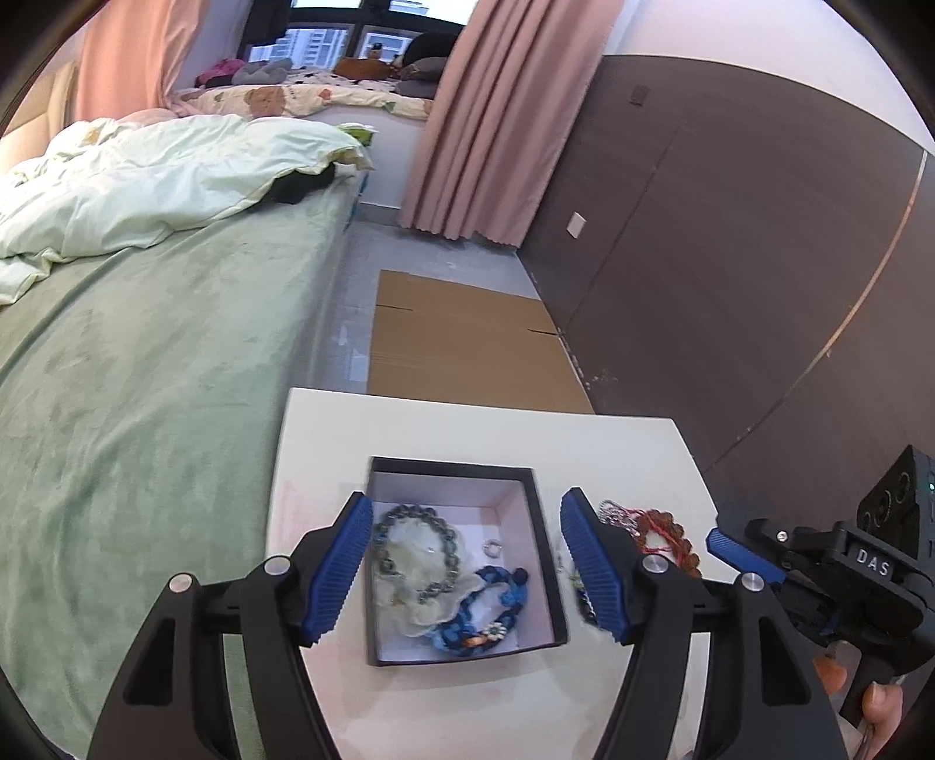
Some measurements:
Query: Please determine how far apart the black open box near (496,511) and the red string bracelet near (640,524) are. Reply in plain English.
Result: 13.9 cm or so.
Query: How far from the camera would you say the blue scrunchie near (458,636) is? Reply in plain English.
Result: The blue scrunchie near (458,636) sits about 17.8 cm away.
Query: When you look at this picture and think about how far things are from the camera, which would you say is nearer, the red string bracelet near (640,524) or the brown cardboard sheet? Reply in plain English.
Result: The red string bracelet sits closer.
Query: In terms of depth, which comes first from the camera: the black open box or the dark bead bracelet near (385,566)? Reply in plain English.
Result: Closer: the dark bead bracelet
